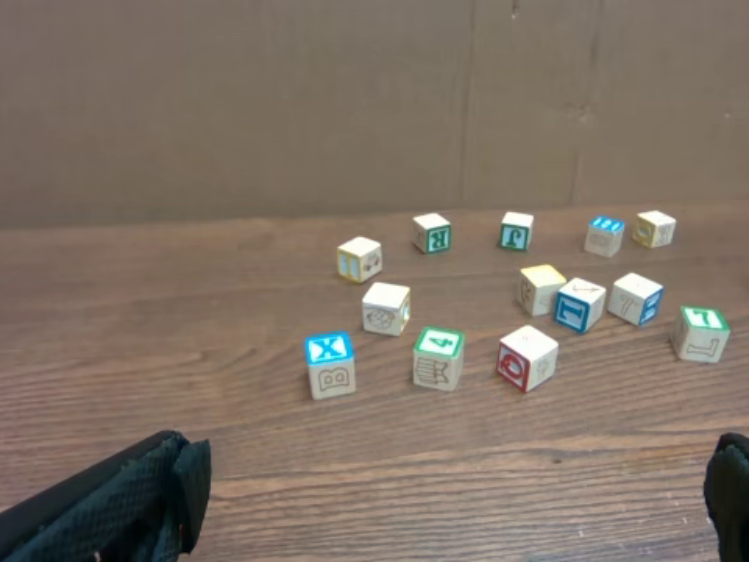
(1) How far back from the lens is the white block at (386, 298)?
Solution: 40.1 centimetres
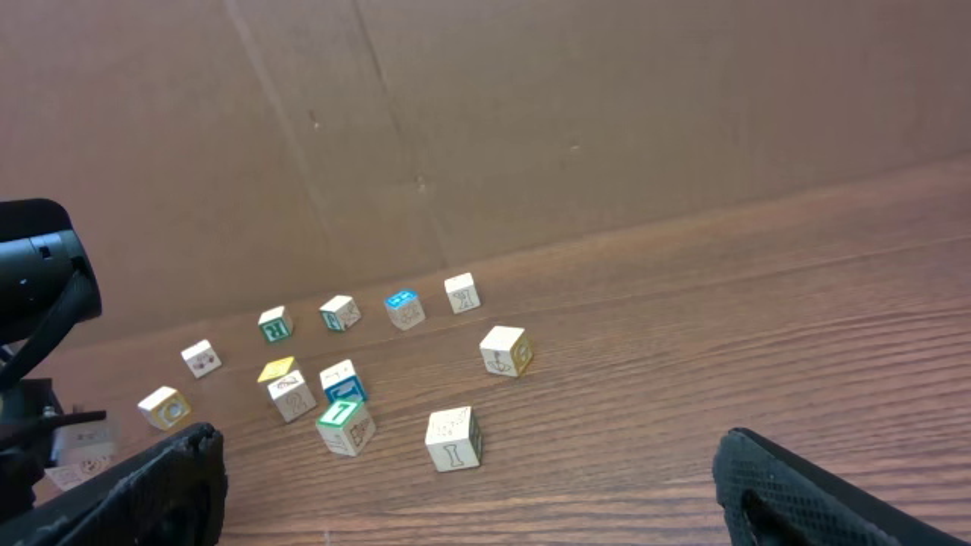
(2) How far back from the lens is the white block at (452, 437)?
Solution: 32.6 centimetres
